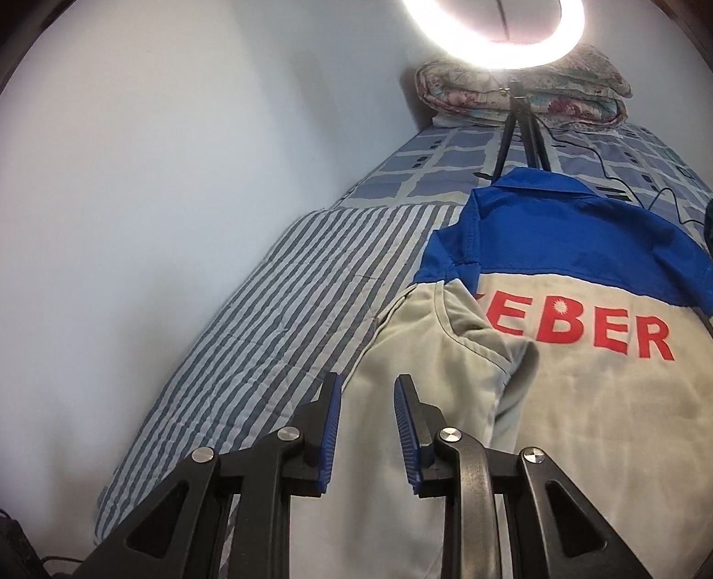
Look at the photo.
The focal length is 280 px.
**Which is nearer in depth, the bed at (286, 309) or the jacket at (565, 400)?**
the jacket

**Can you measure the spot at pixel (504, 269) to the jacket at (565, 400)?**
~6.2 inches

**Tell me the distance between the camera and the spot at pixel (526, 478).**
~2.0 inches

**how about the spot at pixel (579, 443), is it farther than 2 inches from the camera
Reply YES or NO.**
YES

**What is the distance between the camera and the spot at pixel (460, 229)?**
~12.6 inches

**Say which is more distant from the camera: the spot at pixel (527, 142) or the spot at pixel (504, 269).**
the spot at pixel (527, 142)

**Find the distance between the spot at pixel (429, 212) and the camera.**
~15.8 inches

